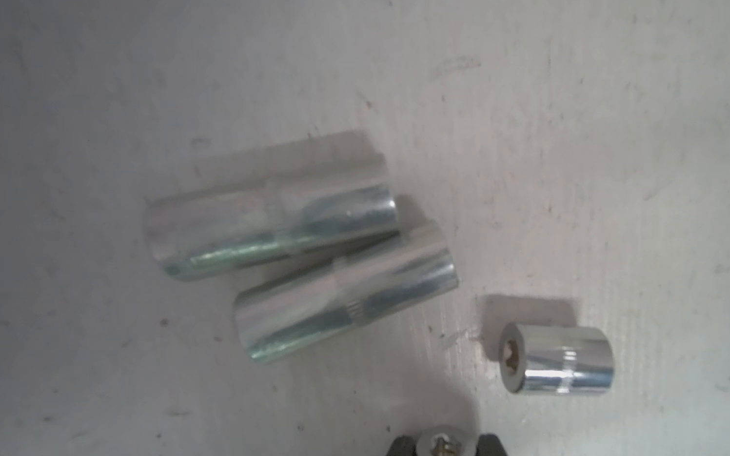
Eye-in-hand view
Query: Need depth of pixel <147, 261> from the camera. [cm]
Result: About 8.5 cm.
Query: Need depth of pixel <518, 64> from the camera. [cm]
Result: About 7.7 cm.
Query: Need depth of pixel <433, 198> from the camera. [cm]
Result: About 8.0 cm.
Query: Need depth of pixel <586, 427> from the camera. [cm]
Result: About 8.7 cm.
